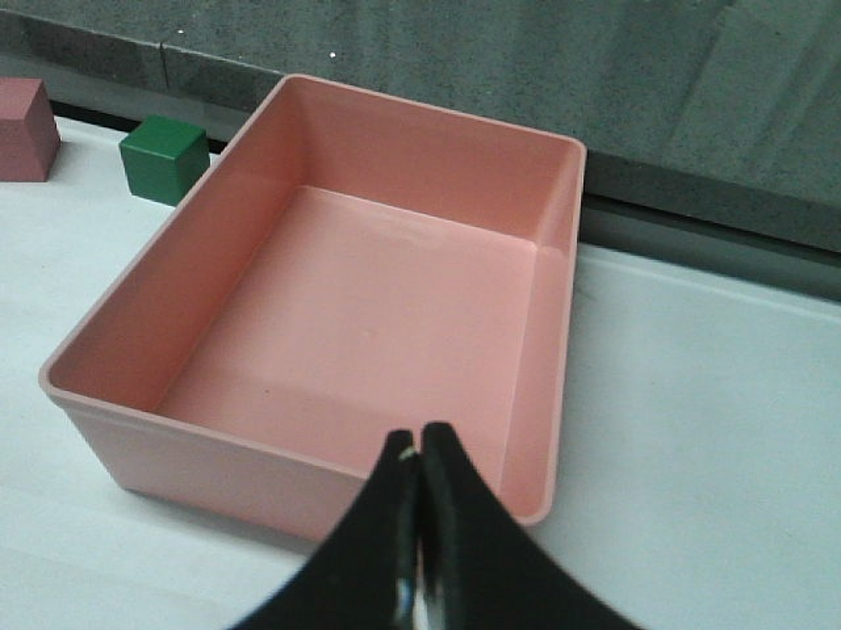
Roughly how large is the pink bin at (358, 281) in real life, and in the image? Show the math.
Actual size ≈ 23.7 cm
Edge pixels: (130, 265), (562, 367)
Size in pixels = √((562 - 130)² + (367 - 265)²) = 444 px
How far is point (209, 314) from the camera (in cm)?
43.9
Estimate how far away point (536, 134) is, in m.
0.48
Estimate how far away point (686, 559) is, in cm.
37.1
